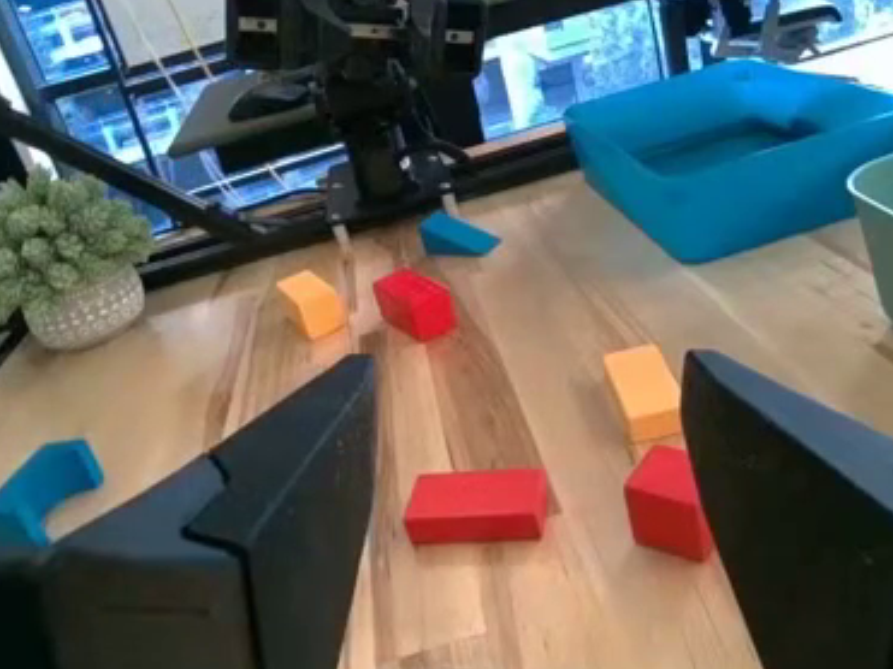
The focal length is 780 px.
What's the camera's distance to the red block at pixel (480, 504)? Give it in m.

~0.339 metres.

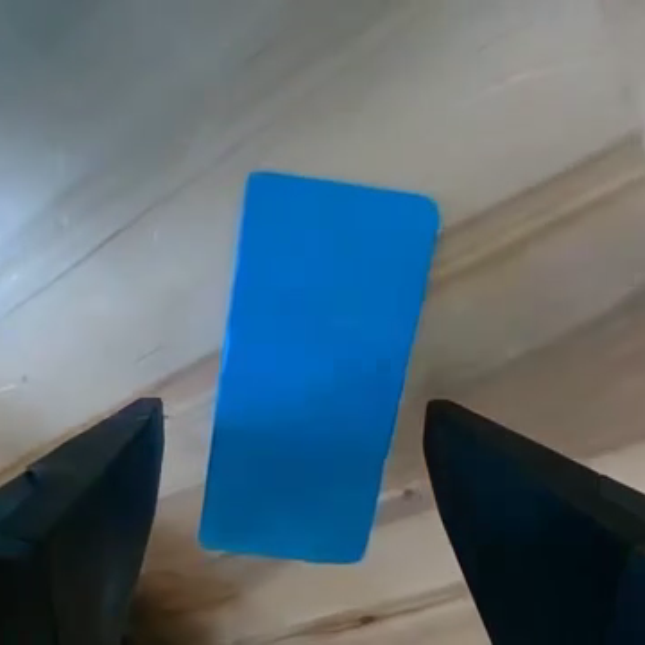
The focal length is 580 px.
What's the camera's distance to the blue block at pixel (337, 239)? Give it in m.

~0.088 metres.

